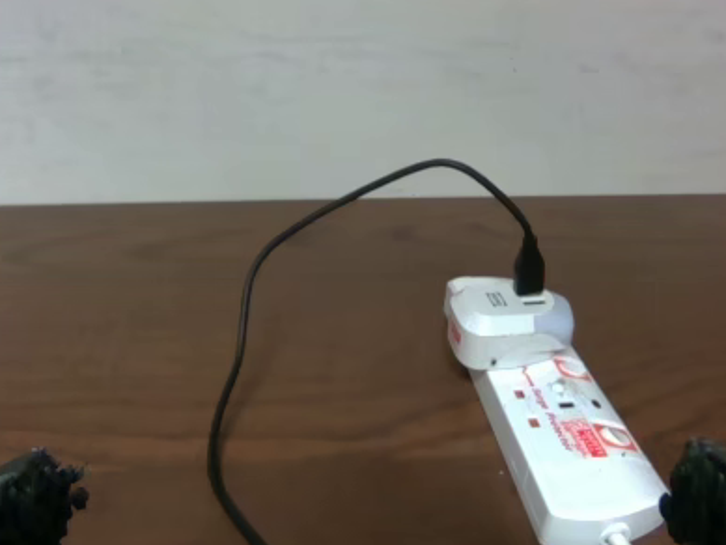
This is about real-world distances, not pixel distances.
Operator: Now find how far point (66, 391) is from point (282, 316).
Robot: 14.8 cm
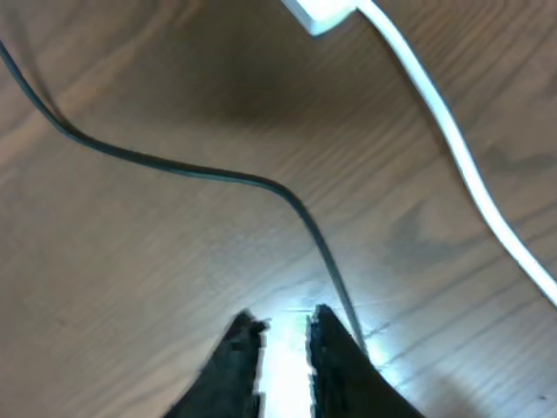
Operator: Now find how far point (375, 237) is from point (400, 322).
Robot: 5.7 cm
